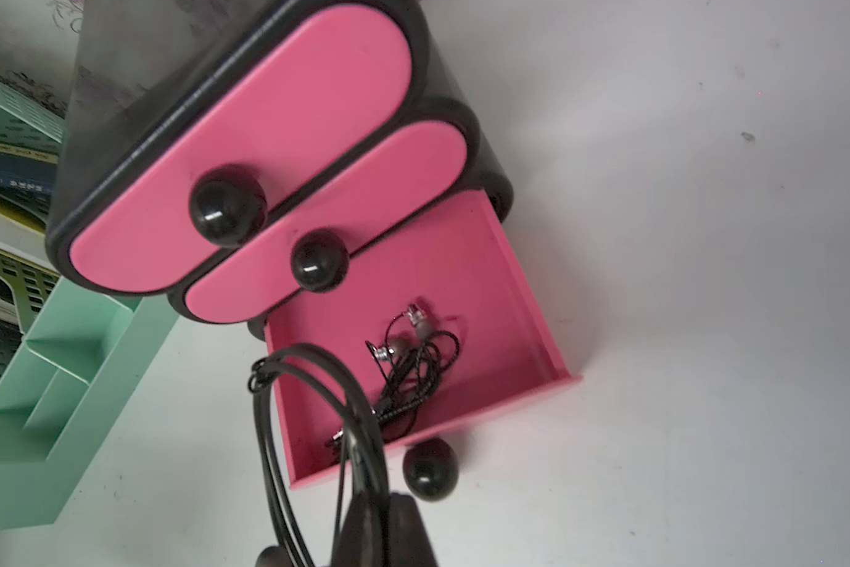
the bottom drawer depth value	10.7 inches
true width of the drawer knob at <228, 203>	1.1 inches
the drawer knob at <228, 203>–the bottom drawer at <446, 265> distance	6.0 inches
